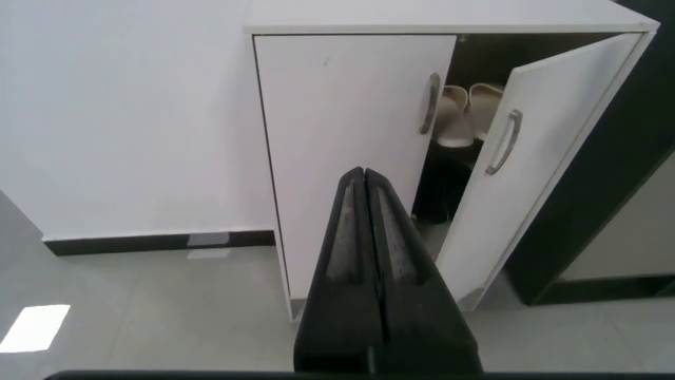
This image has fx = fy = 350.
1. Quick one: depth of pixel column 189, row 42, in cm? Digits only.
55.6
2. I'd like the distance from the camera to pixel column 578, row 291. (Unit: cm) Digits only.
91.8
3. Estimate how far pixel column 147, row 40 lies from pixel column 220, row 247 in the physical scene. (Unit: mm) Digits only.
589
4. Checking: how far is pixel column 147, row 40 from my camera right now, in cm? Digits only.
54.8
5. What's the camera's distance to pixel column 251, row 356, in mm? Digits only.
810
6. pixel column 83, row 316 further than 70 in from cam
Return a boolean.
False
